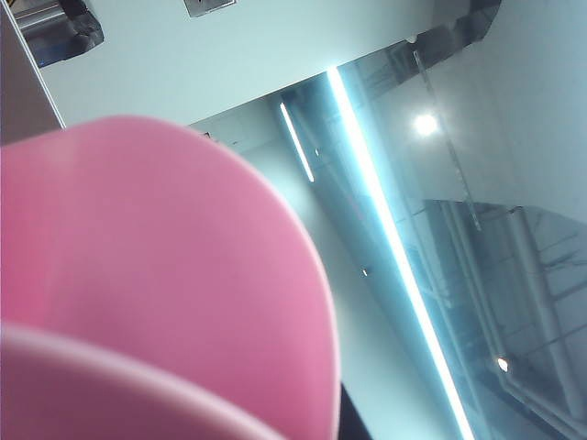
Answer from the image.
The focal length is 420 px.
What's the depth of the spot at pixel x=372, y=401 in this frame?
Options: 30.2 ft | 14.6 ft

14.6 ft

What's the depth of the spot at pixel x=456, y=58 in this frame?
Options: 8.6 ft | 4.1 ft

8.6 ft

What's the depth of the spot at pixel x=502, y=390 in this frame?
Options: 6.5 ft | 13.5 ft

13.5 ft

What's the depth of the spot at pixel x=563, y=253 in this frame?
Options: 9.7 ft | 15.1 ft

9.7 ft

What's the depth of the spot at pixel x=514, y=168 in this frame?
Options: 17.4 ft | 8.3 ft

8.3 ft

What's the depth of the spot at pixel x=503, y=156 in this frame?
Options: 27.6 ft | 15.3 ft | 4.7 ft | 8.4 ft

8.4 ft

